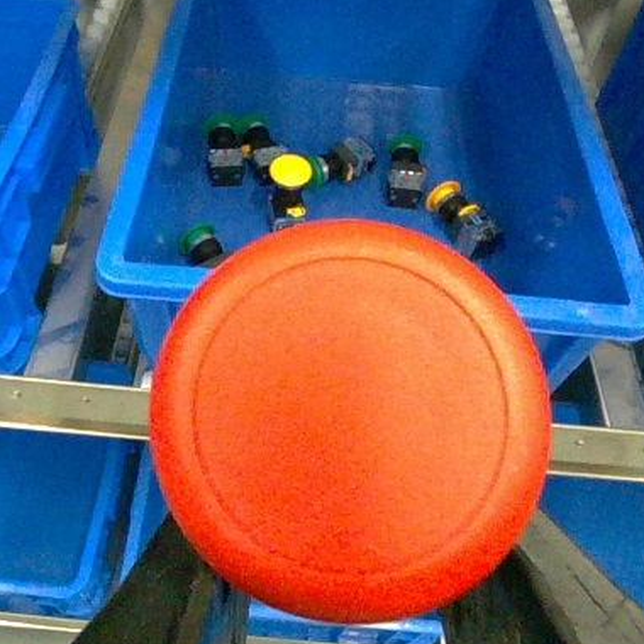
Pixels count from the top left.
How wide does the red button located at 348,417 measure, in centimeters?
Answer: Somewhere near 3.9 cm.
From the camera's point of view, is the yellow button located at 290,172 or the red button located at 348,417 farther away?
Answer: The yellow button is more distant.
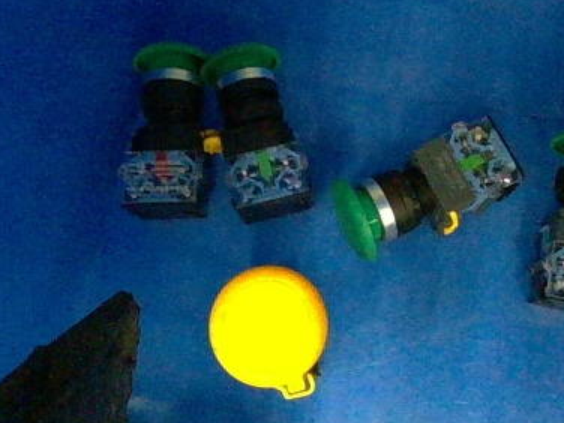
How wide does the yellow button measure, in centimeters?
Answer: Somewhere near 3.9 cm.
